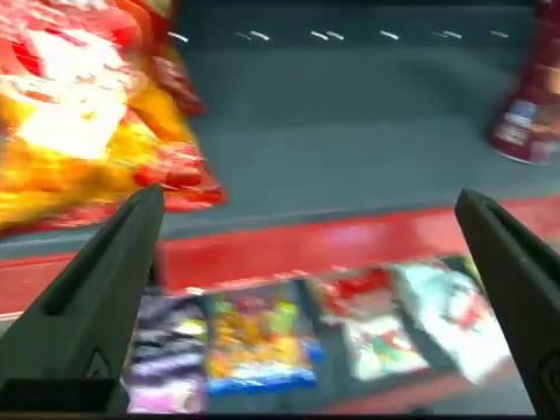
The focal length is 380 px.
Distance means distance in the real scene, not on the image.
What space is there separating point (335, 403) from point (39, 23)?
0.568 meters

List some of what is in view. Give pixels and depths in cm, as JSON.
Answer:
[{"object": "maroon can", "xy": [559, 82], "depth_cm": 30.4}, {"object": "grey shelf", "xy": [354, 140], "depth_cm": 35.9}]

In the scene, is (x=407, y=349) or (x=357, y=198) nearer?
(x=357, y=198)

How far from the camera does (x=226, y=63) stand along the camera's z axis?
448 mm

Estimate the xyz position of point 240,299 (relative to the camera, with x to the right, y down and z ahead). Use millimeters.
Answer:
(-67, 152, 649)

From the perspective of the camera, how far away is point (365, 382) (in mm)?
584

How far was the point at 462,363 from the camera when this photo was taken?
2.037 feet

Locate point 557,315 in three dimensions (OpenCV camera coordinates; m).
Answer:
(0.058, 0.022, 0.078)

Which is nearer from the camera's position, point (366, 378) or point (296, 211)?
point (296, 211)

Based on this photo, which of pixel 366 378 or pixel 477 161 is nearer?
pixel 477 161

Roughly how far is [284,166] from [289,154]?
1.8cm

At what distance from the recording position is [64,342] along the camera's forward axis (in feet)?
0.233

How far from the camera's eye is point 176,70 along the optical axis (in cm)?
35.5

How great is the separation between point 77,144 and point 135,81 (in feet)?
0.174

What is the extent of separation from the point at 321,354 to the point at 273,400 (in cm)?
10.4

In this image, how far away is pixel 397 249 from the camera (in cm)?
30.5

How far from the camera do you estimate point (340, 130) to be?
14.56 inches

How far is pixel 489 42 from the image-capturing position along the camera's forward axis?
550mm
